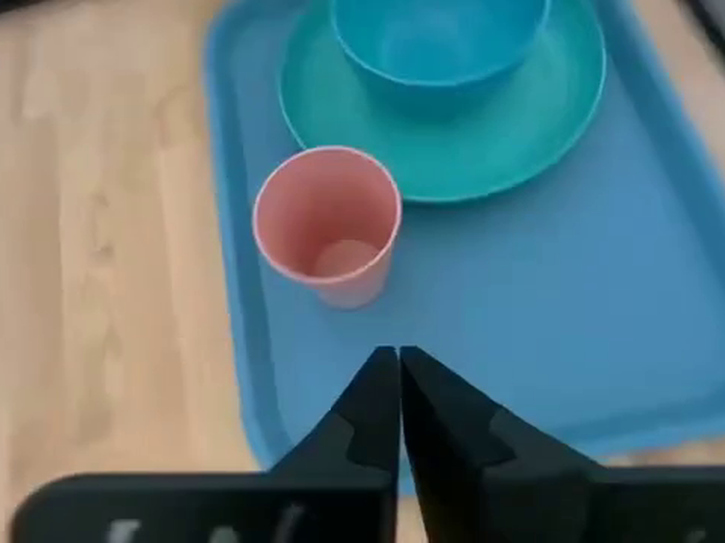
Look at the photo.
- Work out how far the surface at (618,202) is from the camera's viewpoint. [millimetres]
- approx. 362mm
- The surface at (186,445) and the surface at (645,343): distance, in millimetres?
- approx. 321mm
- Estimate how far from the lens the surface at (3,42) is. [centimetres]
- approx. 48.7cm
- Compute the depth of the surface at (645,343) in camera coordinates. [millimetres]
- approx. 328mm
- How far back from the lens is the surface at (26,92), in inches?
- approx. 18.2in
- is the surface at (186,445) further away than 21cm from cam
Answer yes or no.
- yes
